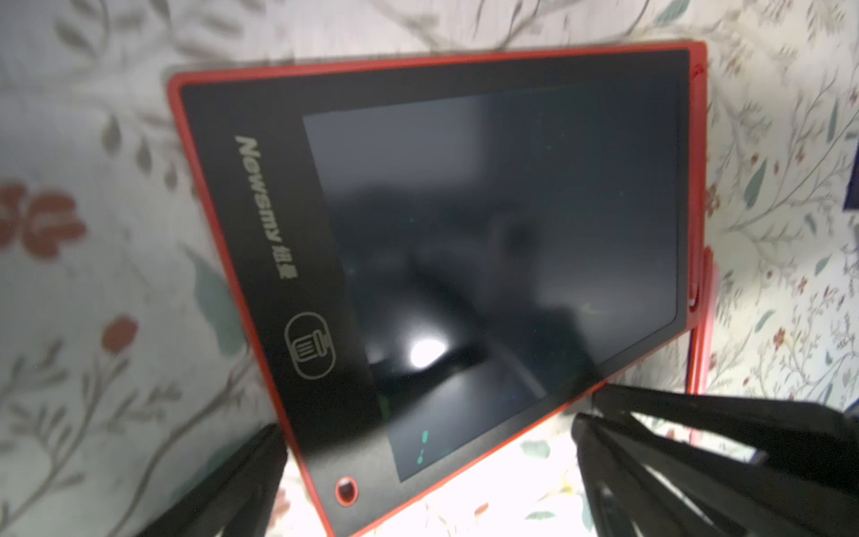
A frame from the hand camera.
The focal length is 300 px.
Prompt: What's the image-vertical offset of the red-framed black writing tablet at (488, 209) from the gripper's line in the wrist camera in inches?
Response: Looks like 2.2 inches up.

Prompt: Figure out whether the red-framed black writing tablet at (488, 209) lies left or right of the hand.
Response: Right, judging by the image.

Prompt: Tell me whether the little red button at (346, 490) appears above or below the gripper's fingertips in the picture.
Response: The little red button at (346, 490) appears below the gripper's fingertips in the picture.

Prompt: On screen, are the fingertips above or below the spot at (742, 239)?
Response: The fingertips appear below the spot at (742, 239) in the photo.

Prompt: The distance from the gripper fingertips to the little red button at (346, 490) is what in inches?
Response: About 1.4 inches straight-line.

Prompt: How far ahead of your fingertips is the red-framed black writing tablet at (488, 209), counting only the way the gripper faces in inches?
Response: Something like 1.8 inches.

